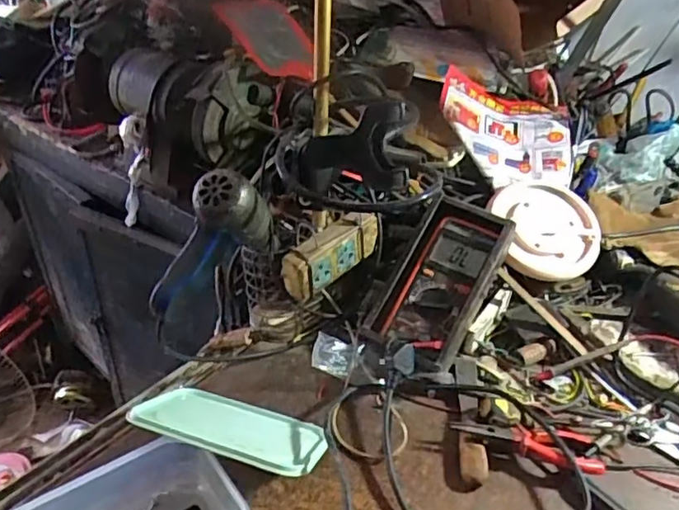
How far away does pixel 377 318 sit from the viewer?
67.8 cm

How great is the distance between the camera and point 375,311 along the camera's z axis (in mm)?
679

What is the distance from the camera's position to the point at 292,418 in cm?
61.0

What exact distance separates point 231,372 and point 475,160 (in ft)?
1.473

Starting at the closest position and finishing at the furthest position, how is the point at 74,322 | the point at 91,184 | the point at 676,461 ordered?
the point at 676,461
the point at 91,184
the point at 74,322

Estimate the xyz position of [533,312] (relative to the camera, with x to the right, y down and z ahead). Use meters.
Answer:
(0.236, 0.070, 0.718)

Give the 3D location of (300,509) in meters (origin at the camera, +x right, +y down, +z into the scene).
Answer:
(-0.036, 0.233, 0.537)

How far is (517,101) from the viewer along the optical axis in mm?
912

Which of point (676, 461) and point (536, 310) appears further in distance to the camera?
point (536, 310)

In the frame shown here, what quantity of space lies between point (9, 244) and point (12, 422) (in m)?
0.468

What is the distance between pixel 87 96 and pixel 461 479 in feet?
2.857

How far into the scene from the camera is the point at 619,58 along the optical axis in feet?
3.382

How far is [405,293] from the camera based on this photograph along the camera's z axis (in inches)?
27.11

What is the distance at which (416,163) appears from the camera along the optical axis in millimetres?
599

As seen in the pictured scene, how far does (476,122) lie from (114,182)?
62.1 cm

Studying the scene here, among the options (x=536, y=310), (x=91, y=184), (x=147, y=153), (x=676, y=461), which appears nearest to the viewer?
(x=676, y=461)

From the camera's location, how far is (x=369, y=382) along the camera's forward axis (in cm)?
66.3

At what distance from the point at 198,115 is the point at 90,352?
92.0cm

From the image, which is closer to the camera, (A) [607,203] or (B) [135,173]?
(A) [607,203]

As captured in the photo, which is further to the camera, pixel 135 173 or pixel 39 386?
pixel 39 386

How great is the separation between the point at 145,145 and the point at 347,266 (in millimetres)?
453

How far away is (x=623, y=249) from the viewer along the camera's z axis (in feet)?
2.491

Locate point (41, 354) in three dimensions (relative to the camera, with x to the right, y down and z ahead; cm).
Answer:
(-81.7, 27.3, 159.4)
